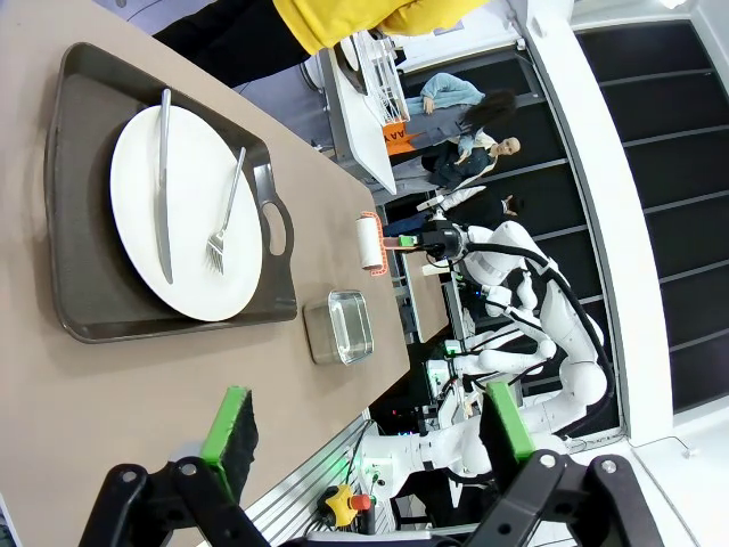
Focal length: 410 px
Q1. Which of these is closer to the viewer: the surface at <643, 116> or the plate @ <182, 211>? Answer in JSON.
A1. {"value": "plate @ <182, 211>"}

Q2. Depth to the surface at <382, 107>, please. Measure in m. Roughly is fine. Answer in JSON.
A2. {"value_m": 1.82}

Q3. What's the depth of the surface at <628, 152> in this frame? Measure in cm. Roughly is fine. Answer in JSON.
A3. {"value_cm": 388}

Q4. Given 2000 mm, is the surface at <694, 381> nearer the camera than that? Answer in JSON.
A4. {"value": false}

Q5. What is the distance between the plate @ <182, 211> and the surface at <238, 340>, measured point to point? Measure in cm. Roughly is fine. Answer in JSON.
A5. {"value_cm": 17}

